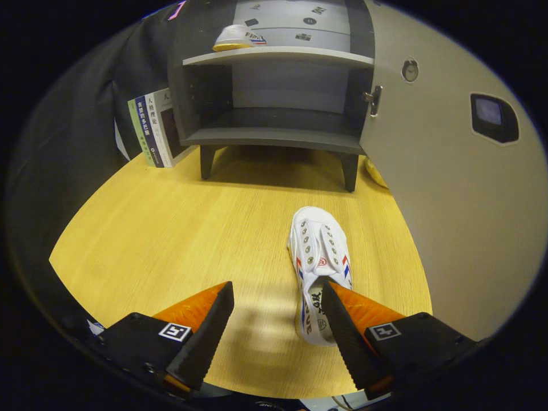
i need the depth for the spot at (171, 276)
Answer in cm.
23.8 centimetres
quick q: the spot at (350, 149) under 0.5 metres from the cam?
yes
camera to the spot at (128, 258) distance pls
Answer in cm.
25.5 centimetres
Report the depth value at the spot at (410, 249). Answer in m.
0.261 metres
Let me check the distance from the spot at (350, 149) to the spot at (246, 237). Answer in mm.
239 millimetres
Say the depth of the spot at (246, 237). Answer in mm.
295 millimetres
